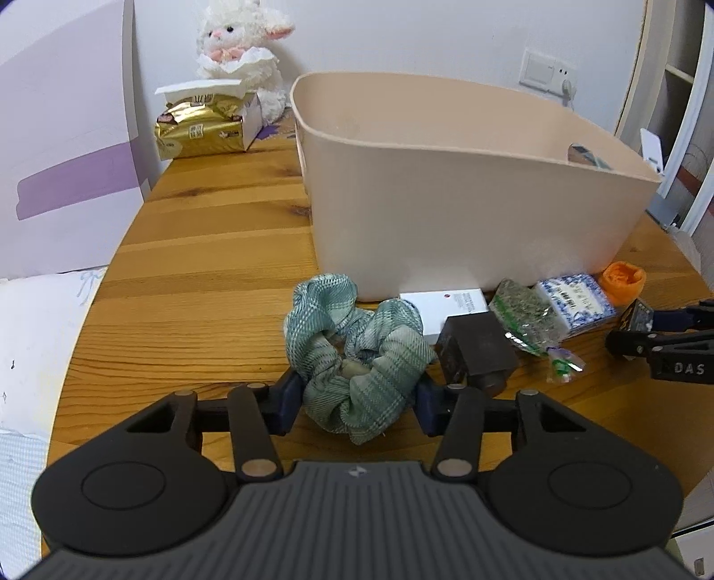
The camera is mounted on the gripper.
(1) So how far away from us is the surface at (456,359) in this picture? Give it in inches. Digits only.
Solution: 6.7
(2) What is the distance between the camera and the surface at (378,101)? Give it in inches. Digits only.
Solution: 11.5
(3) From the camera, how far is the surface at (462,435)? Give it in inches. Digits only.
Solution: 2.9
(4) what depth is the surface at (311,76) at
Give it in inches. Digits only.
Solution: 9.9
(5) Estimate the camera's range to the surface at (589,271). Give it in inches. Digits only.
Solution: 9.3
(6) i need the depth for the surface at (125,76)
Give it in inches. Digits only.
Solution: 14.9
